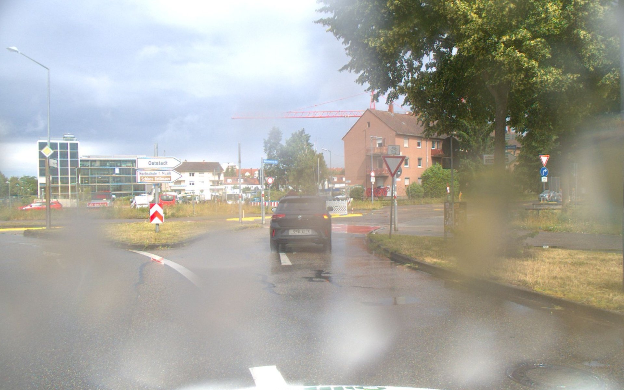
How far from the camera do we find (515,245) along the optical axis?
12331 millimetres

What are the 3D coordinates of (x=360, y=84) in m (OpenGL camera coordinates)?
(1.19, 2.80, -14.37)

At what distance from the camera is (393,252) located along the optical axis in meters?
13.7

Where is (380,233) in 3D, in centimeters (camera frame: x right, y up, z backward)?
(246, -154, -2038)

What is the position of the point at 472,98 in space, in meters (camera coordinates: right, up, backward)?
(4.70, 2.68, -15.86)

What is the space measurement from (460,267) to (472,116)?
245 inches

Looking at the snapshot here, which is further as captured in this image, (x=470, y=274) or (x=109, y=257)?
(x=109, y=257)

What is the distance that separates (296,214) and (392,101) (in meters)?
4.22

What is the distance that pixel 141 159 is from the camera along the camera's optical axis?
2055cm

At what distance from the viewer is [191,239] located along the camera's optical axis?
1788cm

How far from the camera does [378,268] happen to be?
10992mm

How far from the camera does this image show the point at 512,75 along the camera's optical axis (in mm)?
10229

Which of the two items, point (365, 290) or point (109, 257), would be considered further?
point (109, 257)

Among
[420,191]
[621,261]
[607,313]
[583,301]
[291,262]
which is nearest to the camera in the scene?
[607,313]

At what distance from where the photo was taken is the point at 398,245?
14718 millimetres

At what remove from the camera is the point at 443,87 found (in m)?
13.9

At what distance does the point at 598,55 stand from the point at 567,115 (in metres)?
4.56

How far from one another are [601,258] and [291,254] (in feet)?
24.2

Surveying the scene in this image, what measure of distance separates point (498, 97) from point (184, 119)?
40.6ft

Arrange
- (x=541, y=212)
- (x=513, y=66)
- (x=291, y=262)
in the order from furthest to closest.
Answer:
(x=541, y=212), (x=291, y=262), (x=513, y=66)

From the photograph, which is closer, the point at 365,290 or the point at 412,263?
the point at 365,290

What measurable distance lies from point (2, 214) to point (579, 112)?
149 ft

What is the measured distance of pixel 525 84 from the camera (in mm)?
9525
